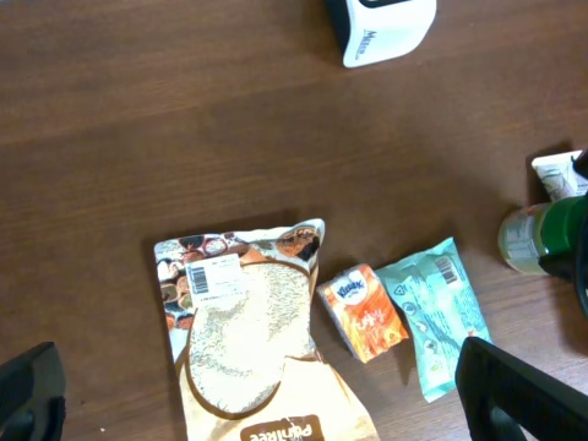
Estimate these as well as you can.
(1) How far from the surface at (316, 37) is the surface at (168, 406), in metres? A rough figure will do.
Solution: My estimate is 0.39 metres.
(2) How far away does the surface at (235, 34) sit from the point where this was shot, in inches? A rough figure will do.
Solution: That's 16 inches.
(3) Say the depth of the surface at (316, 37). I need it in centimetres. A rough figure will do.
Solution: Looks like 43 centimetres.
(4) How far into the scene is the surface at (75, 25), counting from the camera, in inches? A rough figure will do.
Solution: 15 inches, roughly.
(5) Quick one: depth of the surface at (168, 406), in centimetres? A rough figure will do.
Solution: I'd say 34 centimetres.
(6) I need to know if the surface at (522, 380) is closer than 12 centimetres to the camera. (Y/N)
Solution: Y.
